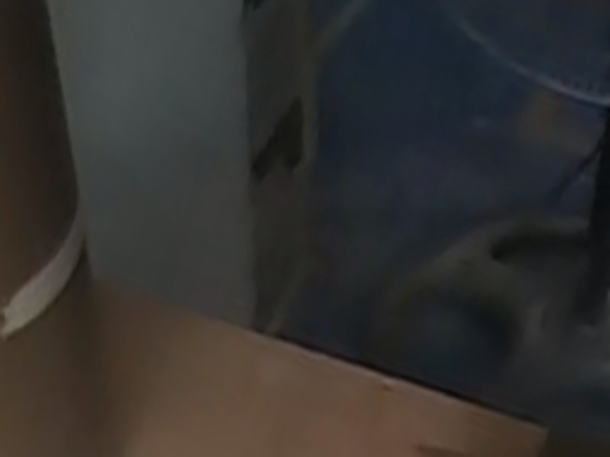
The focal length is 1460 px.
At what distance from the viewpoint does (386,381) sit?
37.71 inches

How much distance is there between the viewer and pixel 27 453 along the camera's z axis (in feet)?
2.68

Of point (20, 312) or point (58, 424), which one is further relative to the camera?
point (58, 424)

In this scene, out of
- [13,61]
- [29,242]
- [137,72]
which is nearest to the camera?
[13,61]

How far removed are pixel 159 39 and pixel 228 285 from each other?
1.270 ft

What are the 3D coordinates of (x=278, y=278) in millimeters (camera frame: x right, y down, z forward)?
(-32, 59, 1733)

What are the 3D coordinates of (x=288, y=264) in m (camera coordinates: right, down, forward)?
(-0.020, 0.042, 1.712)

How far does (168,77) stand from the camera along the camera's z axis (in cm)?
149.0

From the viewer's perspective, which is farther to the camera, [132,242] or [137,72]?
[132,242]

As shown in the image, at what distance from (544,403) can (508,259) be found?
19.8 cm

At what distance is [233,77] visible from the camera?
1521 mm

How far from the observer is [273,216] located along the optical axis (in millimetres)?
1686

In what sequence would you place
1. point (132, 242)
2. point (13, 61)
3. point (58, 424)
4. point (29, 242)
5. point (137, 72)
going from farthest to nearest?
1. point (132, 242)
2. point (137, 72)
3. point (58, 424)
4. point (29, 242)
5. point (13, 61)

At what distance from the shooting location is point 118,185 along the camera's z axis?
1.61 meters

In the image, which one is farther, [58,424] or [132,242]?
[132,242]

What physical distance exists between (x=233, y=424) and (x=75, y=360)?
12.3 centimetres

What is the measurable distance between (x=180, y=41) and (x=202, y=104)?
0.10m

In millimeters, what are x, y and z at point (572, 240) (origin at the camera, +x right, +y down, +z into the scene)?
(335, 14, 1841)

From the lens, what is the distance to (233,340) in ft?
3.11

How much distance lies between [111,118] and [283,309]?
376 mm

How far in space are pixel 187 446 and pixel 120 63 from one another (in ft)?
2.22

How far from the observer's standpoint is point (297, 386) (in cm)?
93.8

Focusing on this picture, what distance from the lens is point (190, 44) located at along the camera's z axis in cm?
145.5
